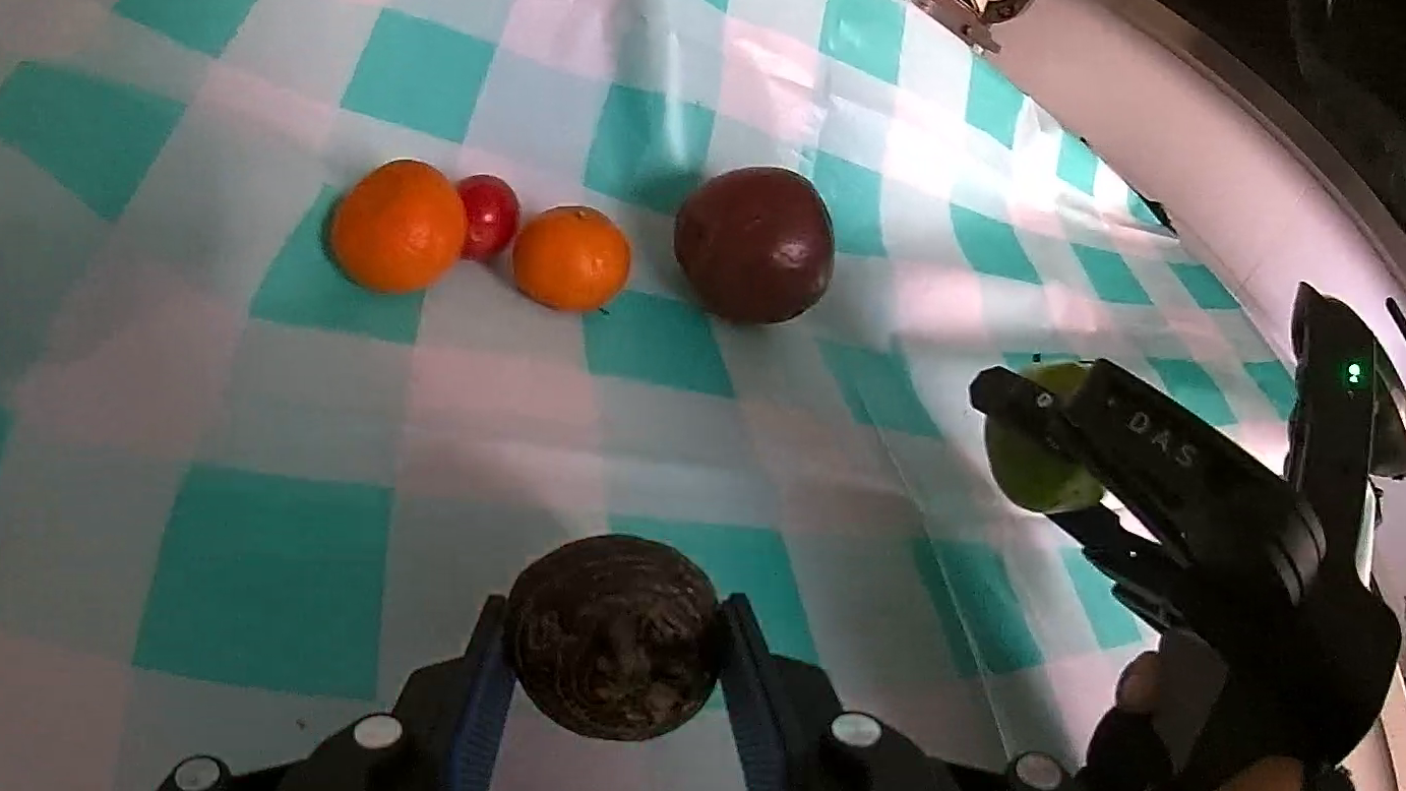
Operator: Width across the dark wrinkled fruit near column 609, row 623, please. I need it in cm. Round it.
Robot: 3 centimetres wide.
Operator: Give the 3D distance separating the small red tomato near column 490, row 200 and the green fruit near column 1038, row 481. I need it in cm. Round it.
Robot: Around 22 centimetres.
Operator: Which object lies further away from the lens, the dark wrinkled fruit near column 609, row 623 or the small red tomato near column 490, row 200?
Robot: The small red tomato is deeper.
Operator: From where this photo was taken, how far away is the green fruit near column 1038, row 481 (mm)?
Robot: It's roughly 184 millimetres from the lens.
